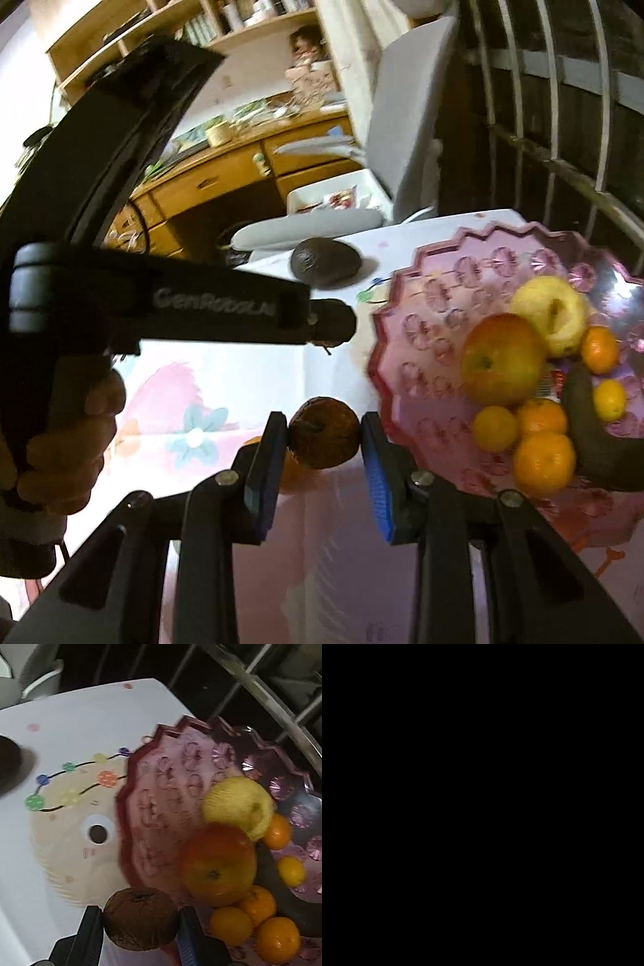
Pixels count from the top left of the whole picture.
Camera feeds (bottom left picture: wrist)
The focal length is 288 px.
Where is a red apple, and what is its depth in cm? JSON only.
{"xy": [218, 864], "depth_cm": 21.5}
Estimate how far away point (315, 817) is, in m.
0.294
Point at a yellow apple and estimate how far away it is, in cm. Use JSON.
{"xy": [240, 805], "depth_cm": 23.9}
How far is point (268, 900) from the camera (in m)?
0.233
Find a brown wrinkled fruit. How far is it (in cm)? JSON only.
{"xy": [140, 921], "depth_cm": 10.9}
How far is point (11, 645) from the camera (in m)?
0.380
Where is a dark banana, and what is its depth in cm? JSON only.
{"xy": [310, 914], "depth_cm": 23.0}
